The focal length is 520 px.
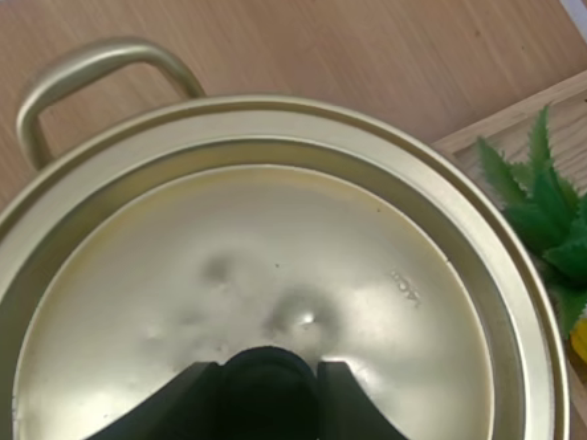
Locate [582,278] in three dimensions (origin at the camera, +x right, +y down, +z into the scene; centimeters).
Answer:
(10.5, 2.1, 18.0)

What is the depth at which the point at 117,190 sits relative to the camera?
15.1cm

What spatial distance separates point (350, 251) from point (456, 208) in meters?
0.037

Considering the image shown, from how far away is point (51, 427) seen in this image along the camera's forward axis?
0.139 metres

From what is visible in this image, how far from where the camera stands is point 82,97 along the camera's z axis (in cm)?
23.6

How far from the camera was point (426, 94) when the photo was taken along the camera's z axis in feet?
0.832

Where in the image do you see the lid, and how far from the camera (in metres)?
(407,294), 0.156 metres

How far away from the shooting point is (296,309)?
5.89 inches

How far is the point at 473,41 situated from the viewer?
26.4 cm

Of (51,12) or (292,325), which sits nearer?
(292,325)

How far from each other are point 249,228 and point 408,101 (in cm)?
13.4

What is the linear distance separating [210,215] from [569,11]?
23.8 centimetres

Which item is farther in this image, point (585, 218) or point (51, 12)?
point (51, 12)

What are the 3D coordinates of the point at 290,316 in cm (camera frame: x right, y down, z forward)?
(-0.1, 2.8, 14.9)

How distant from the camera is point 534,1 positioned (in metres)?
0.273

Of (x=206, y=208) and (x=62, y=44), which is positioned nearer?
(x=206, y=208)

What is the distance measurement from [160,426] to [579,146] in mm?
239

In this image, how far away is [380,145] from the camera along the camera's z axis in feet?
0.529
